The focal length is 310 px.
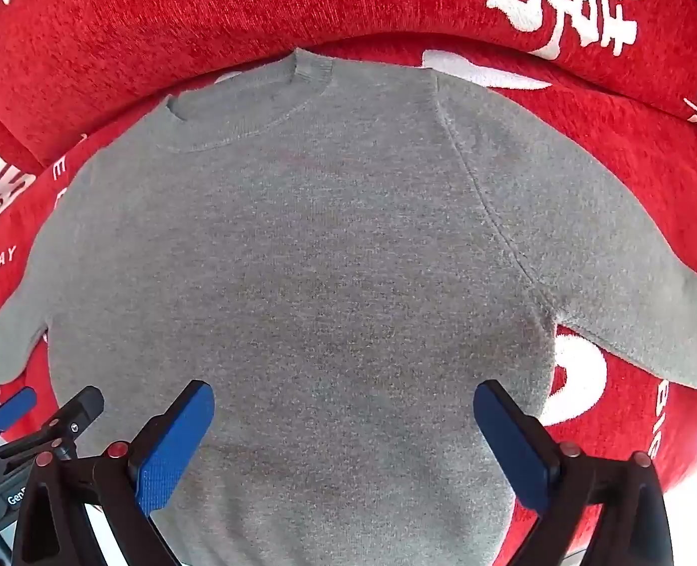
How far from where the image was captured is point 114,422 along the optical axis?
0.578 ft

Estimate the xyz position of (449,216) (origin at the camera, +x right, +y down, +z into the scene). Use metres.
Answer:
(0.059, -0.040, 0.175)

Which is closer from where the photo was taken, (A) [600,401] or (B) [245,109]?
(A) [600,401]

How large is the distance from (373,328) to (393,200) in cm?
7.7

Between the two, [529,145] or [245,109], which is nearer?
[529,145]

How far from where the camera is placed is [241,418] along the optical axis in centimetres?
16.9

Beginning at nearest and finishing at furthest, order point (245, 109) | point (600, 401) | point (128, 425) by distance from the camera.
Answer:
point (600, 401)
point (128, 425)
point (245, 109)

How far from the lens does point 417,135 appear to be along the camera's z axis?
0.188 m

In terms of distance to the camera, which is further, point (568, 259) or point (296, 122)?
point (296, 122)

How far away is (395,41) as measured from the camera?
0.692 feet

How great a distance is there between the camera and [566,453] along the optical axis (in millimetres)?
60

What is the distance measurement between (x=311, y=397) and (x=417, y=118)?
0.191 meters

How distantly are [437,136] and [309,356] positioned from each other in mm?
161

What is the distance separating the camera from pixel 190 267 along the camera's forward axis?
196 millimetres

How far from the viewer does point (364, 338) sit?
0.168 m

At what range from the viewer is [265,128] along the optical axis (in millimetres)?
207

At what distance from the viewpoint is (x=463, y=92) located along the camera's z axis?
0.613 feet

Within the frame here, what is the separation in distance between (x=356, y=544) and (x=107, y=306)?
0.260 m

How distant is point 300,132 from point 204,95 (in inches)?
4.80

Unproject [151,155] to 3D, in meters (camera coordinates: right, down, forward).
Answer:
(-0.174, -0.115, 0.220)

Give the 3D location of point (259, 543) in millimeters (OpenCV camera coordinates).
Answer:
(-61, 178, 152)

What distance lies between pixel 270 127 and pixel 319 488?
0.245m

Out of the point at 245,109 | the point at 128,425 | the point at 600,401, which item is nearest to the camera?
the point at 600,401
